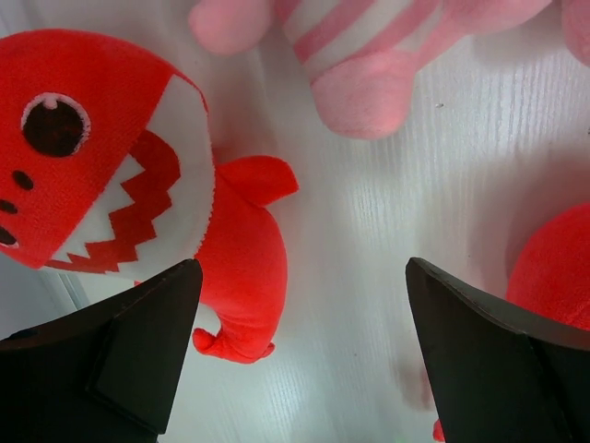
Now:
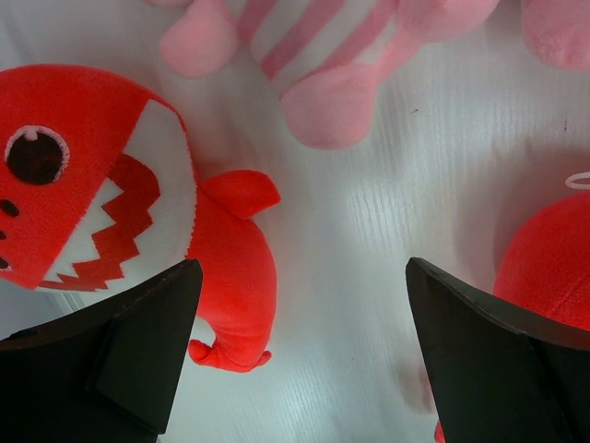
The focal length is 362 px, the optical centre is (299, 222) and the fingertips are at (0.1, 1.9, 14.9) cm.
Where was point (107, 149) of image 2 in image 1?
[130, 123]
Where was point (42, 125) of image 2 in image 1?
[62, 93]
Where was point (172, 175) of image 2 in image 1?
[193, 156]
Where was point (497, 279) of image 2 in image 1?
[510, 282]
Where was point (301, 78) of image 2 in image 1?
[338, 62]
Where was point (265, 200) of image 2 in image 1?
[284, 188]
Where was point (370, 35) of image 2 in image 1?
[414, 21]
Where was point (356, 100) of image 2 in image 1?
[393, 88]
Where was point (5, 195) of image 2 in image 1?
[20, 166]
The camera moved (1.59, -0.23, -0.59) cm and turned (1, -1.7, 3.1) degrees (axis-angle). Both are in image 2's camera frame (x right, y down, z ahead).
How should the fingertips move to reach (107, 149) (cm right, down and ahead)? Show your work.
Match in image 1: (130, 123)
Lens distortion: small
Corrected for the turn = (130, 123) rotated by (-1, 1.7, -3.1) degrees = (139, 140)
Shift in x = 139 - 107 = 32 px
Pixels from centre = 139 - 299 = -160 px
Depth = (focal length * move right - pixels from centre * move ahead) / shift = (362 * 1.59 - (-160) * (-0.59)) / 32 = (575.58 - 94.4) / 32 = 481.18 / 32 = 15.0 cm
Right of the camera = (x - centre x) * depth / focal length = (107 - 299) * 15.0 / 362 = -8.0 cm
Down from the camera = (y - centre y) * depth / focal length = (149 - 222) * 15.0 / 362 = -3.0 cm
From the fingertips = (right, down, depth) - fingertips = (-8.0, -3.0, 15.0) - (0.1, 1.9, 14.9) = (-8.1, -4.9, 0.1) cm
Between the fingers? no
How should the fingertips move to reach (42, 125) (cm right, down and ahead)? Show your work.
Match in image 1: (62, 93)
Lens distortion: small
Corrected for the turn = (62, 93) rotated by (-1, 1.7, -3.1) degrees = (72, 115)
Shift in x = 72 - 42 = 30 px
Pixels from centre = 72 - 299 = -227 px
Depth = (focal length * move right - pixels from centre * move ahead) / shift = (362 * 1.59 - (-227) * (-0.59)) / 30 = (575.58 - 133.93) / 30 = 441.65 / 30 = 14.7 cm
Right of the camera ≈ -10.6 cm
Down from the camera ≈ -4.0 cm
From the fingertips = (right, down, depth) - fingertips = (-10.6, -4.0, 14.7) - (0.1, 1.9, 14.9) = (-10.7, -5.9, -0.2) cm
Between the fingers? no
